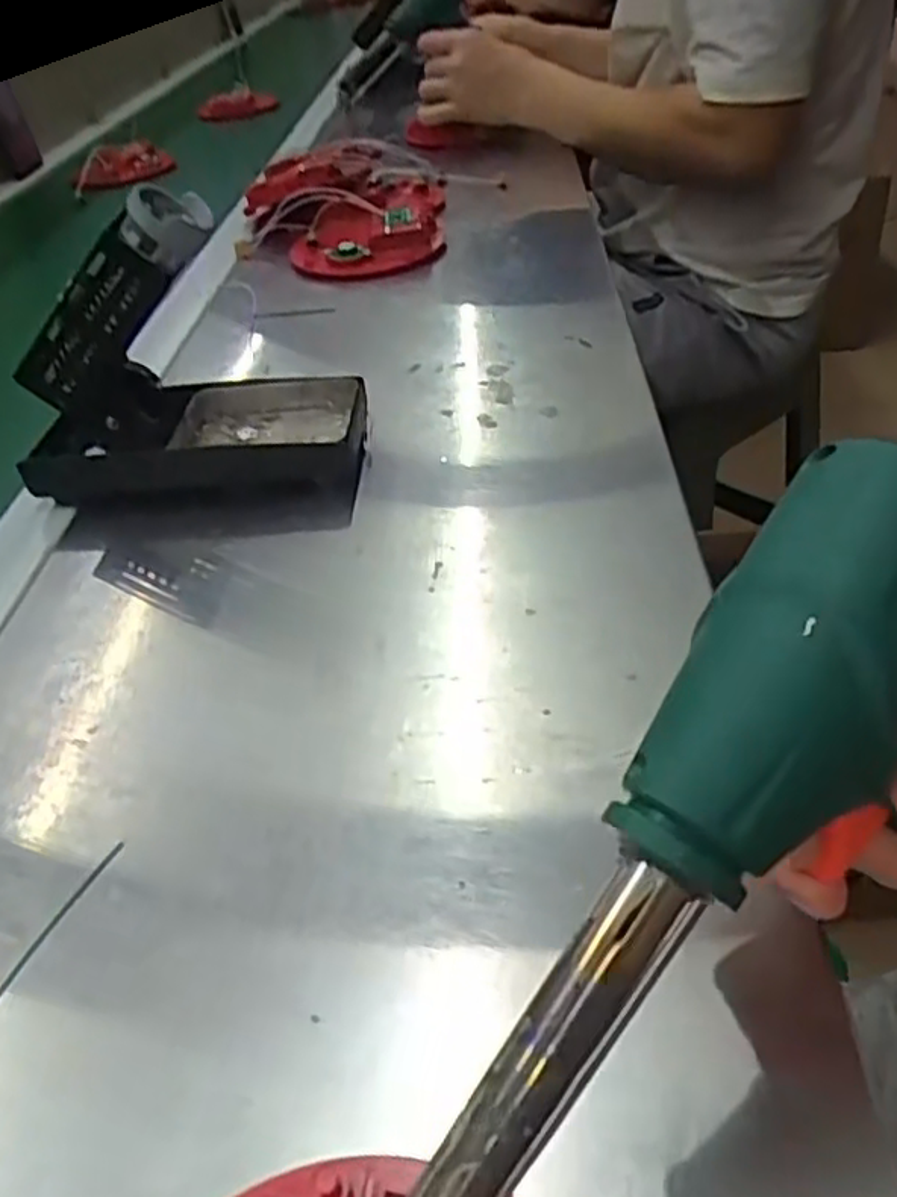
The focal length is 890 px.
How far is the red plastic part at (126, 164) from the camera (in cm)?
115.7
